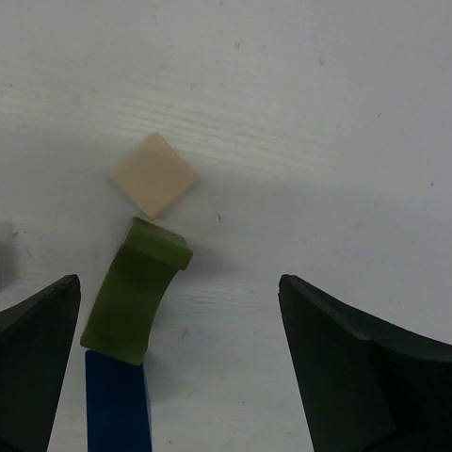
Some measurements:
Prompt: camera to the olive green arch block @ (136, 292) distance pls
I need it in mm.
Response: 166mm

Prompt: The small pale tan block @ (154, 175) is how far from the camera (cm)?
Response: 17.0cm

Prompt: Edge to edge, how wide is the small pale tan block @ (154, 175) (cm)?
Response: 2.9cm

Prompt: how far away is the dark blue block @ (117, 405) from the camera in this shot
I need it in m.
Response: 0.182m

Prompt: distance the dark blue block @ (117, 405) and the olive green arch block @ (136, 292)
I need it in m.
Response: 0.062m

